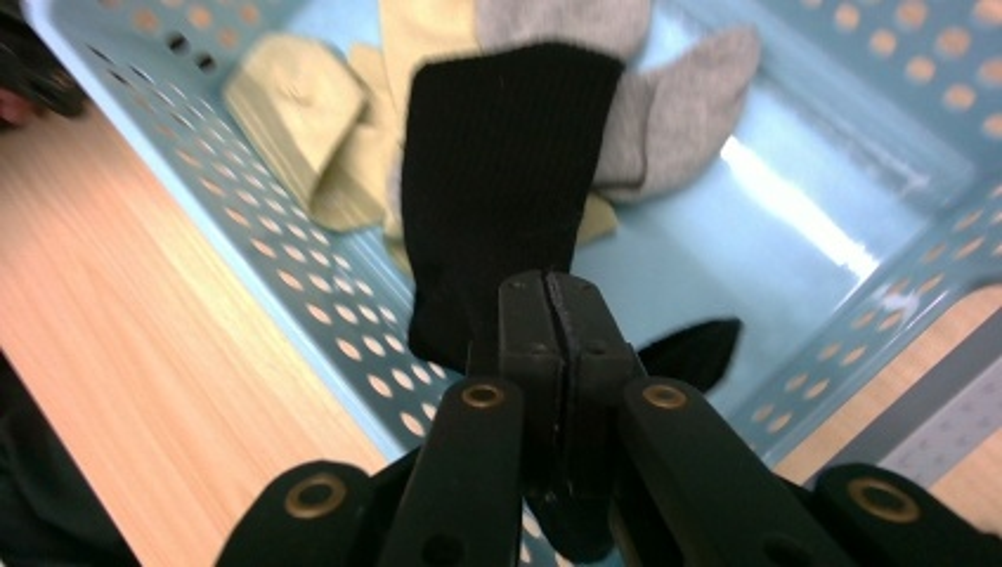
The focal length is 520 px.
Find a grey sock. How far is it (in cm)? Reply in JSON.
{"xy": [596, 24], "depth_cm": 21.0}
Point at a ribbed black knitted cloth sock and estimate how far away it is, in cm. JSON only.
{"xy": [509, 109], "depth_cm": 18.3}
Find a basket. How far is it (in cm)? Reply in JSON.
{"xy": [830, 237], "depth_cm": 19.2}
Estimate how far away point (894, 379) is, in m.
0.186
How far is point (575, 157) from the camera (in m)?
0.181
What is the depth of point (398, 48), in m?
0.232
